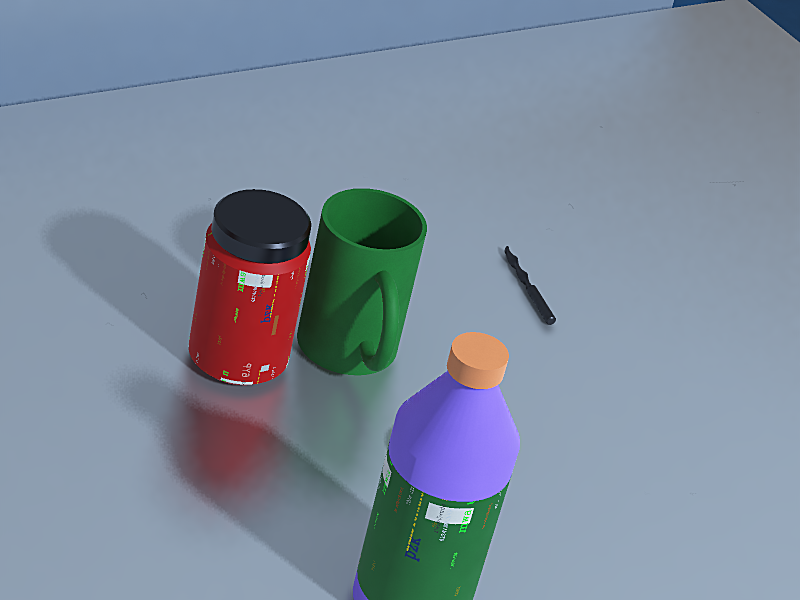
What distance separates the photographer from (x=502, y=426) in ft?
3.249

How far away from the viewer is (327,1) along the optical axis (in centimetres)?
163.3

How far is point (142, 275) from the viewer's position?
4.174ft

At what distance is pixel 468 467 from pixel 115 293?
1.185 feet

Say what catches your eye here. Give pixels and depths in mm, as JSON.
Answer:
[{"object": "bottle", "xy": [442, 482], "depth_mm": 987}, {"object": "jar", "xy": [250, 287], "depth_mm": 1148}]

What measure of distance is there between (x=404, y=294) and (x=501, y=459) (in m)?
0.239

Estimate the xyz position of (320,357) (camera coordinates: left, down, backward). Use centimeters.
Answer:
(5.1, 3.7, -123.0)

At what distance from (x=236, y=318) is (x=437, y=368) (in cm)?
15.8

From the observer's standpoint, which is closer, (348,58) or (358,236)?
(358,236)

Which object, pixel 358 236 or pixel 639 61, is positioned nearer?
pixel 358 236

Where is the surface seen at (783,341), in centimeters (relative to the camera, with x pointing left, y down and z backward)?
(-27.3, 3.0, -135.2)

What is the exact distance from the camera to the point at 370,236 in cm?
124.3

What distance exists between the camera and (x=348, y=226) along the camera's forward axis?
4.053 feet

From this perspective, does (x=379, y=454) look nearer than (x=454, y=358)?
No

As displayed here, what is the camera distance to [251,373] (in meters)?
1.191

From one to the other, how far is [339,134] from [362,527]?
0.422 meters

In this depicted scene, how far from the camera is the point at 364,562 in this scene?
105.7 cm

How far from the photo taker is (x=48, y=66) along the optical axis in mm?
1519
